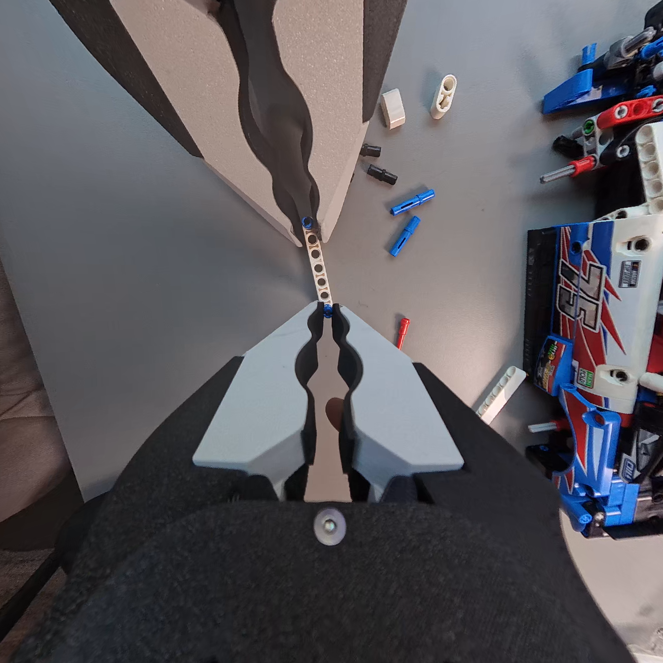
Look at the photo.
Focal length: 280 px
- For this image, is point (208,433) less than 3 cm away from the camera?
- no
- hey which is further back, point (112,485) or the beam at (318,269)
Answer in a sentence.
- When point (112,485) and the beam at (318,269) are compared by camera distance, the farther is point (112,485).
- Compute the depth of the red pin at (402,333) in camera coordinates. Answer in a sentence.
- From the lens, the red pin at (402,333) is about 17 cm away.
